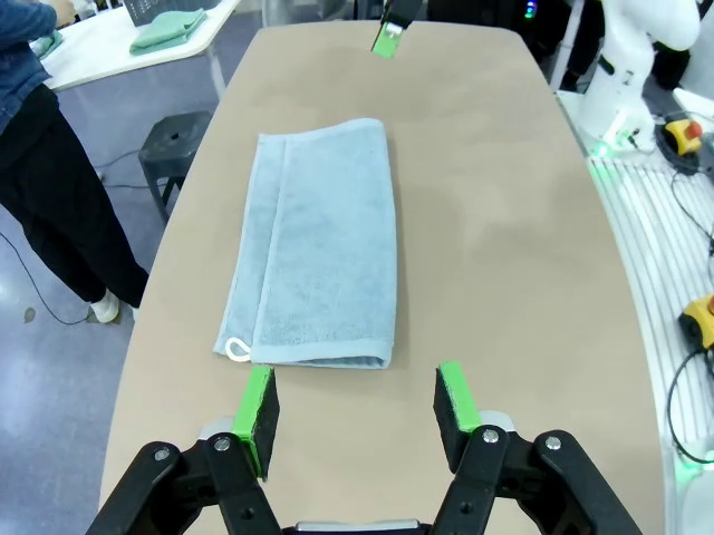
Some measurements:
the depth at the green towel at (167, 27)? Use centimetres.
Looks like 79.6 centimetres.

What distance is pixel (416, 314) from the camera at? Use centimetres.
42.1 centimetres or so.

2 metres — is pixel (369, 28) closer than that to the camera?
yes

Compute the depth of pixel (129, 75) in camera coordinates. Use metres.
Close to 2.431 metres.

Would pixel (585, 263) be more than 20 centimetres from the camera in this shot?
yes

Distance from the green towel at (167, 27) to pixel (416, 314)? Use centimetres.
I get 92.4 centimetres.

